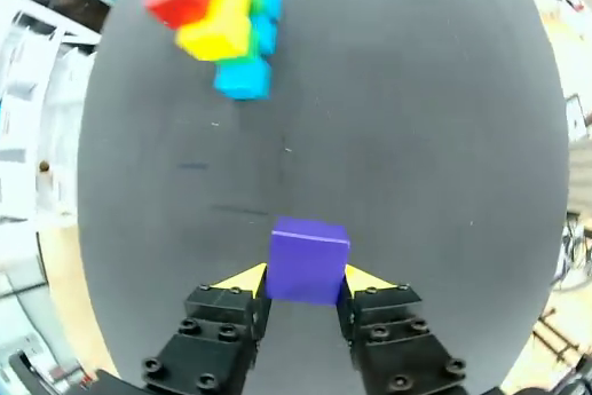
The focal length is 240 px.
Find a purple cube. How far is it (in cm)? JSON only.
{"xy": [308, 250], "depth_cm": 8.8}
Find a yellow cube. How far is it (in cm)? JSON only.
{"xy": [219, 36], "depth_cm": 11.8}
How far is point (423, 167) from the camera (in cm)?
18.0
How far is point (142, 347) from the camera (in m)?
0.235
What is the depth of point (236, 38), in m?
0.130
